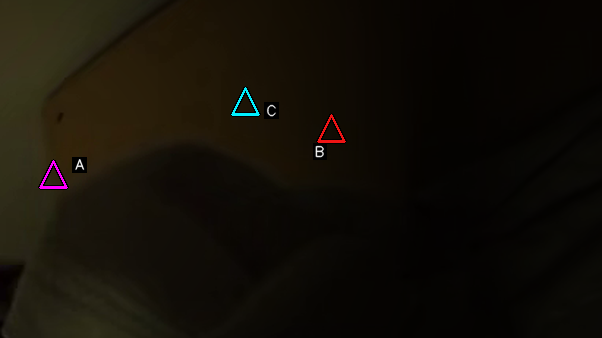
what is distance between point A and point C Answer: 19.8 cm
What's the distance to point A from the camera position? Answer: 41.4 cm
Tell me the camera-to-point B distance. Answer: 32.2 cm
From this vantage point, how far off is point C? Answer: 35.0 cm
